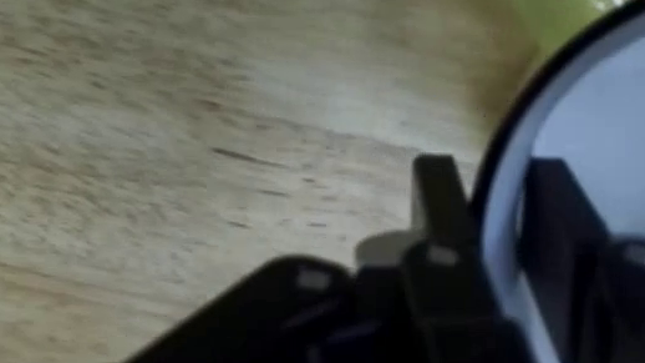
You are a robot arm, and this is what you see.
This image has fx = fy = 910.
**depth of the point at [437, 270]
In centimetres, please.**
12.6

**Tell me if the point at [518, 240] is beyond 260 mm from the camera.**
no

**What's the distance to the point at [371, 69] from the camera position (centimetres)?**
22.9

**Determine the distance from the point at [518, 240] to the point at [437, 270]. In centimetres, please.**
5.0

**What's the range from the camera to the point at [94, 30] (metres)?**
0.230

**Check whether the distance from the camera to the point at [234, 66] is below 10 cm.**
no

